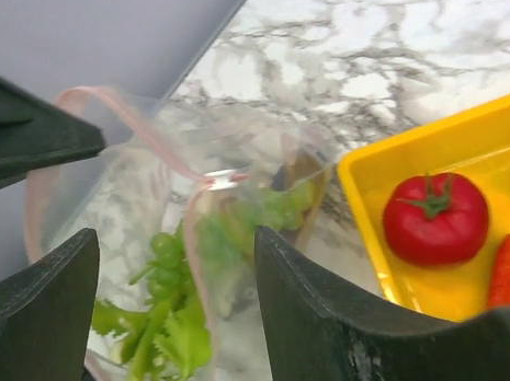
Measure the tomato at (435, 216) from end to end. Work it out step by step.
Physical size ≈ 7.3 cm
Edge pixels: (435, 175), (435, 266)
Apparent size = 266 - 175 = 91 px
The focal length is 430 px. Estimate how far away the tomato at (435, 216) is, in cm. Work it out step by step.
Distance = focal length × physical size / apparent size = 430 × 7.3 / 91 = 34.5 cm
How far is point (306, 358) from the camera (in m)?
0.078
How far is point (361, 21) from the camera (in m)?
0.558
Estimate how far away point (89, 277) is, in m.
0.130
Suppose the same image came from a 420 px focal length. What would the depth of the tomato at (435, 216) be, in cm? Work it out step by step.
Distance = focal length × physical size / apparent size = 420 × 7.3 / 91 = 33.7 cm
